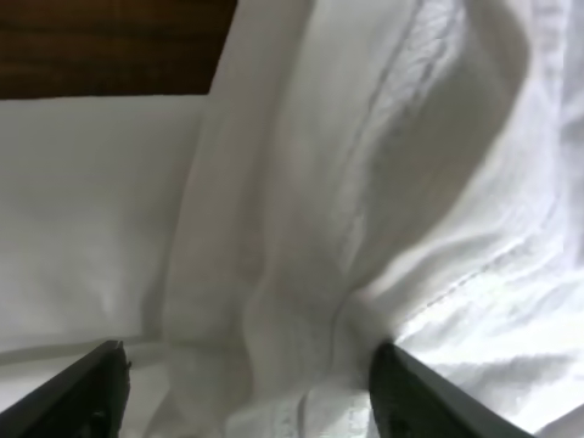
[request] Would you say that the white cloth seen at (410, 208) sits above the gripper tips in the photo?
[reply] Yes.
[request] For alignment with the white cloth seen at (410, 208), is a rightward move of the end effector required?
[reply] Yes.
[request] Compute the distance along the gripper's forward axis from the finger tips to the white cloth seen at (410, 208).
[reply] 0.008 m.
